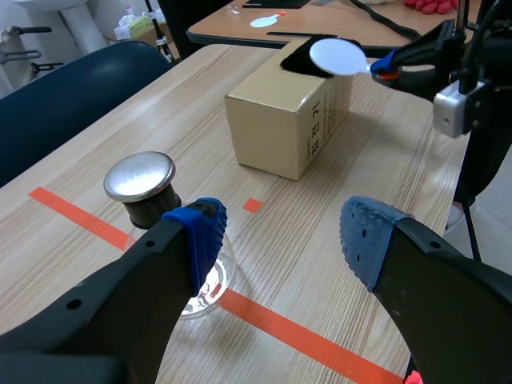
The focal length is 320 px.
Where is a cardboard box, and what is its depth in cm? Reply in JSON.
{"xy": [285, 114], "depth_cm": 34.0}
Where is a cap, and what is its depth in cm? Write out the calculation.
Pixel: (142, 174)
Endpoints: (105, 191), (173, 162)
Apparent size = sqrt((173 - 105)^2 + (191 - 162)^2) = 74 px
Real size ≈ 4.8 cm
Distance = focal length * real size / apparent size = 320 * 4.8 / 74 = 20.8 cm
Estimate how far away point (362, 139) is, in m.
0.444
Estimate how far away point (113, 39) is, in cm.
219.1
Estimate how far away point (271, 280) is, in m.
0.316
